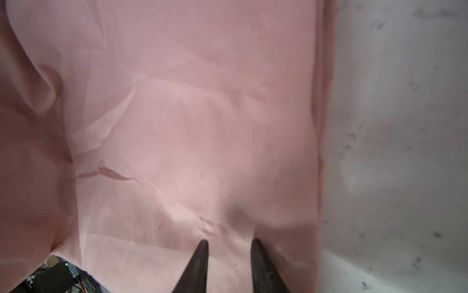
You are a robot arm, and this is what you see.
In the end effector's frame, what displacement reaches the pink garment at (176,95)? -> left 2.9 centimeters / up 7.4 centimeters / forward 3.6 centimeters
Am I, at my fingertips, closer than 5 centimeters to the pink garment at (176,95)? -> nope
